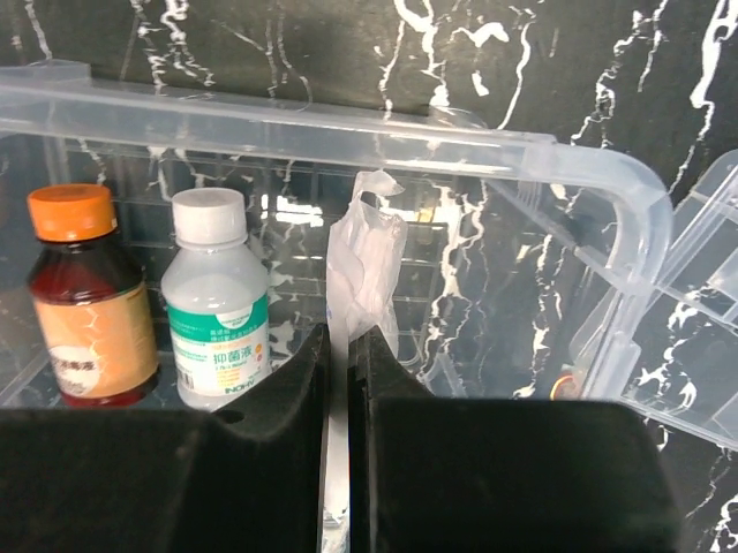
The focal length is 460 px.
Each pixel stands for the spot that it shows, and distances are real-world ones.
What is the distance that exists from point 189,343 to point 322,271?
2.90 inches

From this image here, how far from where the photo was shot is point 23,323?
233 millimetres

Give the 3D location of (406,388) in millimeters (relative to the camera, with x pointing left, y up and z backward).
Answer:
(-7, -21, -89)

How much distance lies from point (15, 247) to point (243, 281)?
0.395 ft

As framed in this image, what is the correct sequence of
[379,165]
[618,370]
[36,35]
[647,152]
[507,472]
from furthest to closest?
[647,152]
[36,35]
[618,370]
[379,165]
[507,472]

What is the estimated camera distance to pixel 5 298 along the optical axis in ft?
0.740

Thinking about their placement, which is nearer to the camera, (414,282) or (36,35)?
(36,35)

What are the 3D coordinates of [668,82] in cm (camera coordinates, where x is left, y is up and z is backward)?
(-14.0, 9.3, -21.1)

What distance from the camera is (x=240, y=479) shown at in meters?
0.046

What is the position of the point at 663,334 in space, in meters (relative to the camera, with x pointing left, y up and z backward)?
(-0.183, -0.034, -0.280)

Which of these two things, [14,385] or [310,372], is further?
[14,385]

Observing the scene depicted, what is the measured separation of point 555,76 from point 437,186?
7.1 cm

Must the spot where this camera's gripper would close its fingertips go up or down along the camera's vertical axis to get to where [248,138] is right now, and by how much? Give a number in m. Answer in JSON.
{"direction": "up", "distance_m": 0.045}

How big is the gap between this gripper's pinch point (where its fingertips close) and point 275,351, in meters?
0.118

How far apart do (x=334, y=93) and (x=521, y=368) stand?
0.193 m

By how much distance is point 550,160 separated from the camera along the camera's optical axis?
3.85 inches

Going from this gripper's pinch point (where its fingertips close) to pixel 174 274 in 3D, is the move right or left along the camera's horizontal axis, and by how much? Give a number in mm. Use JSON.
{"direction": "left", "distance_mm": 74}

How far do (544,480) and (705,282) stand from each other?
0.983 ft

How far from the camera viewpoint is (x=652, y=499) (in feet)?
0.097

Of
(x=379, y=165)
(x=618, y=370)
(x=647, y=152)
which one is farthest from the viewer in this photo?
(x=647, y=152)

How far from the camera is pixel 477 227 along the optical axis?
9.23 inches

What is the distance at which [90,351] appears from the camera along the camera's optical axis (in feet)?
0.629

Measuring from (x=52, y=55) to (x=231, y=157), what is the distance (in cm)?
7.8

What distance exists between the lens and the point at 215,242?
18.6cm

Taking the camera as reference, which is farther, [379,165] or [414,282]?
[414,282]

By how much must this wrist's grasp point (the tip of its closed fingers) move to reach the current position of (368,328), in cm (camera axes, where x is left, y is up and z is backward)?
(-0.8, 0.2, 1.4)

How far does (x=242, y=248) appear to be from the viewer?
0.628 feet
